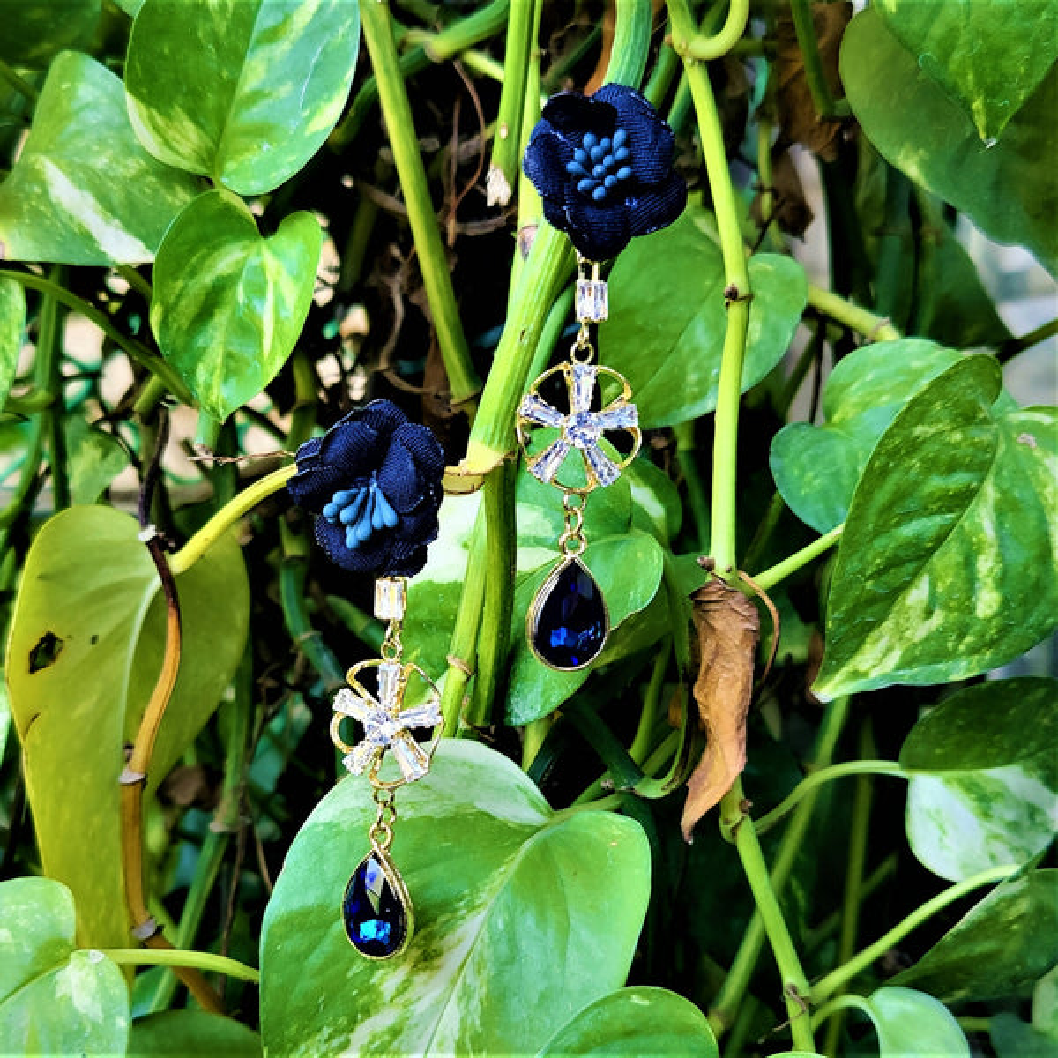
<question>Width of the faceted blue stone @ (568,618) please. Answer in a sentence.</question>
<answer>I'd put it at 0.4 inches.</answer>
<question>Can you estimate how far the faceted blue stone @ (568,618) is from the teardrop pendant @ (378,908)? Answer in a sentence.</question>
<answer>The distance is about 1.9 inches.</answer>
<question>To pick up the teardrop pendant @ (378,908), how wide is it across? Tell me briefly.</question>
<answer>Just about 0.4 inches.</answer>
